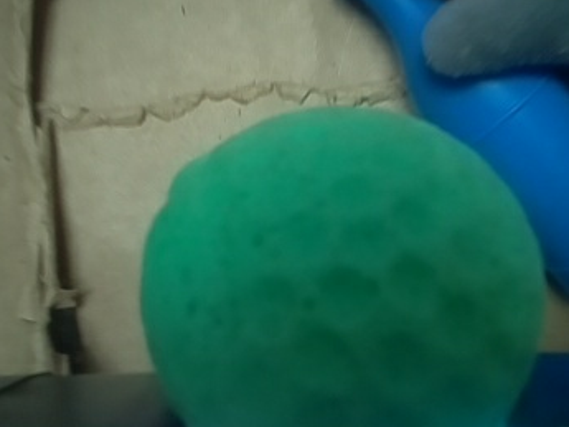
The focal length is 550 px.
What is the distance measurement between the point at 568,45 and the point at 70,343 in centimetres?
14.4

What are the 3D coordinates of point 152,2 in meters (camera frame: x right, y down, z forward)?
(-0.037, -0.059, 0.153)

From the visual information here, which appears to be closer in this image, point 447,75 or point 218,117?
point 447,75

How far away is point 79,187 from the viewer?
0.507ft

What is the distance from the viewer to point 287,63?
154mm

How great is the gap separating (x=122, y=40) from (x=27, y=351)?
90 millimetres

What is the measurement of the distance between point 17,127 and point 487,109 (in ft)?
0.40

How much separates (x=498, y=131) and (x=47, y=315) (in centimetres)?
12.7

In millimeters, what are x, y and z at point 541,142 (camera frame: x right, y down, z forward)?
(60, -17, 122)

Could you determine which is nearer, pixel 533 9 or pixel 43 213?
pixel 533 9

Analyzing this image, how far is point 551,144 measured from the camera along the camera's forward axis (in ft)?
0.40

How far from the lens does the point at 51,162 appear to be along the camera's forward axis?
0.15 metres

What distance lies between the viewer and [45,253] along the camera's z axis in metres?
0.15

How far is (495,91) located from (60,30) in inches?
4.62

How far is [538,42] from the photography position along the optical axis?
10.7 cm

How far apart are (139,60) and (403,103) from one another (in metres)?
0.07

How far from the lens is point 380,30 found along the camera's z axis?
5.99 inches

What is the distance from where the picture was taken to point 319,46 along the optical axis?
0.502ft

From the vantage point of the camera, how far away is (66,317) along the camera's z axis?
152mm

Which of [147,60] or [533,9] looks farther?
[147,60]

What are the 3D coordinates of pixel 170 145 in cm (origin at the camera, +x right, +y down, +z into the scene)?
(-3.2, -1.9, 15.5)
